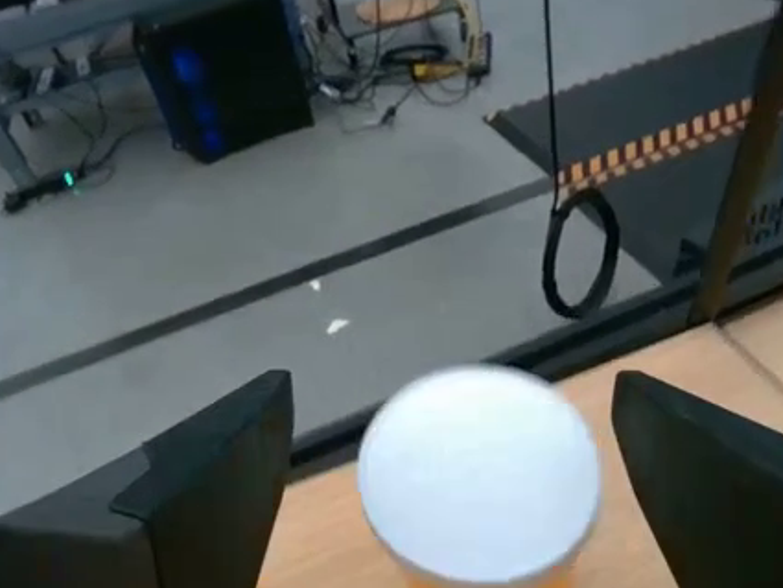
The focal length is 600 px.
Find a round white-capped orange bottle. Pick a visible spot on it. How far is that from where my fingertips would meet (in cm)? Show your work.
Where the fingertips would meet: pixel (450, 404), depth ≈ 11.0 cm
Round white-capped orange bottle: pixel (478, 487), depth ≈ 10.5 cm
Ahead = object depth - fingertip depth = 10.5 - 11.0 = -0.5 cm
Right of the fingertips ≈ 0.4 cm
Down from the fingertips ≈ 1.4 cm
Straight-line distance = √(ahead² + right² + down²) = √((-0.5)² + 0.4² + 1.4²) = 1.5 cm
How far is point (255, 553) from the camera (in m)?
0.09
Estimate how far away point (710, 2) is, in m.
2.45
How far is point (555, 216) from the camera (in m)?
1.20
